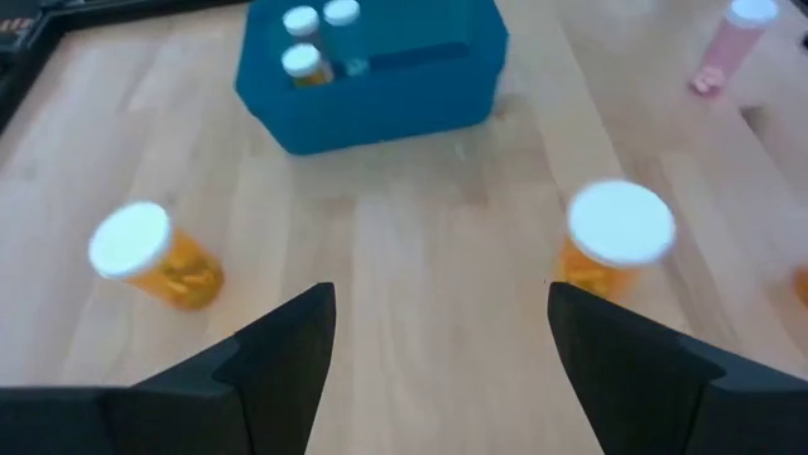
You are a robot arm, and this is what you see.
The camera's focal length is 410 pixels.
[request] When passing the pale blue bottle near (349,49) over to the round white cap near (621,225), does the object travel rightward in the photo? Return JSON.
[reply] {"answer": "yes"}
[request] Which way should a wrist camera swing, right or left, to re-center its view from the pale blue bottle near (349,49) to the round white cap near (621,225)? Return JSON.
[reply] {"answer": "right"}
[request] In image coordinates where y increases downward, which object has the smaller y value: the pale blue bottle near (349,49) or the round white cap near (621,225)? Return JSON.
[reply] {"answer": "the pale blue bottle"}
